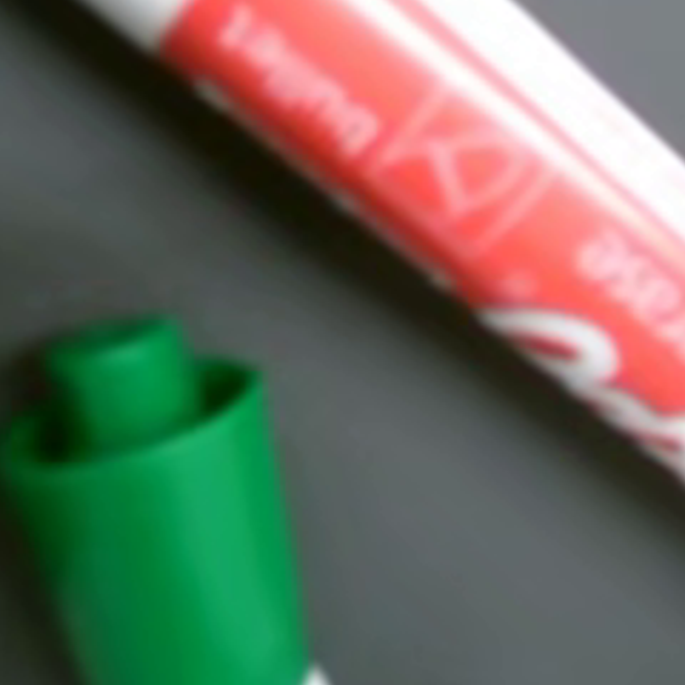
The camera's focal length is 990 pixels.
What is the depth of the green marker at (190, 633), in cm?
7.5
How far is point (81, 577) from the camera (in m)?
0.07
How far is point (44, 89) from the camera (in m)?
0.08
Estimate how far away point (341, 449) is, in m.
0.09
